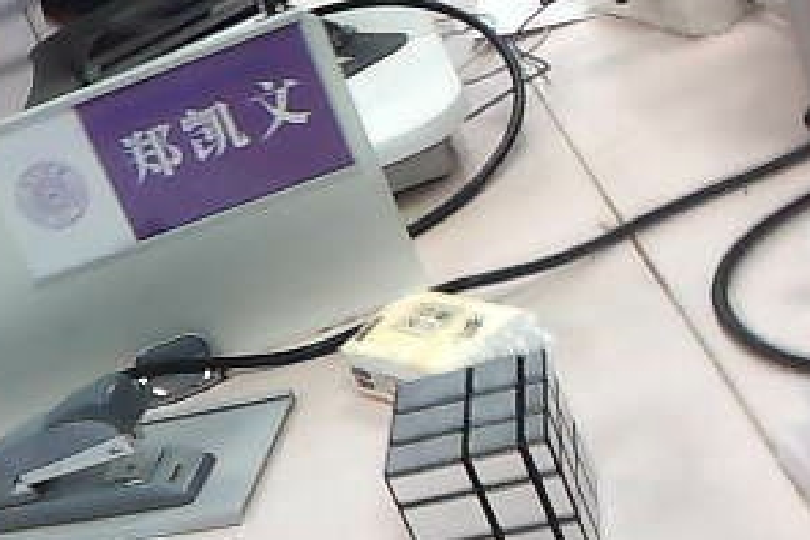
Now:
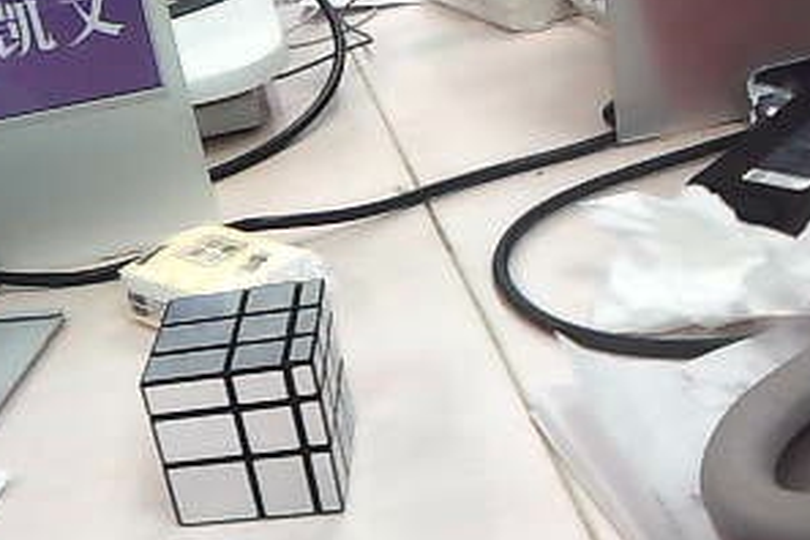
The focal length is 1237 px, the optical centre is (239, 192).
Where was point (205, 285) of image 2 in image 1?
[426, 357]
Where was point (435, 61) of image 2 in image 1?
[617, 80]
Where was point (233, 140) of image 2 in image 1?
[425, 192]
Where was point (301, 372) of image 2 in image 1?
[538, 450]
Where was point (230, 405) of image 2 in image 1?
[473, 487]
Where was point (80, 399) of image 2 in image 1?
[324, 479]
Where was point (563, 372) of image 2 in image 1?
[803, 412]
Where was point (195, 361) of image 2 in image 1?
[432, 448]
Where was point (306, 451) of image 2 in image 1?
[555, 523]
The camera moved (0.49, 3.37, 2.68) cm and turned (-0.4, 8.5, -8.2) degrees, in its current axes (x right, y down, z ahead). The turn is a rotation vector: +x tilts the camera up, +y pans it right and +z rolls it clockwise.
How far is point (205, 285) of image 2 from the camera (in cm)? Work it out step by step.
Match in image 1: (426, 357)
Lens distortion: small
Without the rotation = (426, 357) rotated by (0.4, -8.5, 8.2) degrees = (217, 358)
Parallax in y = 358 − 285 = 73 px
Pixels from centre = 358 − 192 = 166 px
Depth = (focal length × move down − pixels from centre × move ahead) / parallax = (1237 × 3.37 − 166 × 2.68) / 73 = (4168.69 − 444.88) / 73 = 3723.81 / 73 = 51.0 cm
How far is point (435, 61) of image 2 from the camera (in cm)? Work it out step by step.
Match in image 1: (617, 80)
Lens distortion: small
Without the rotation = (617, 80) rotated by (0.4, -8.5, 8.2) degrees = (437, 116)
Parallax in y = 116 − 61 = 55 px
Pixels from centre = 116 − 192 = -76 px
Depth = (focal length × move down − pixels from centre × move ahead) / parallax = (1237 × 3.37 − (-76) × 2.68) / 55 = (4168.69 − (-203.68)) / 55 = 4372.37 / 55 = 79.5 cm
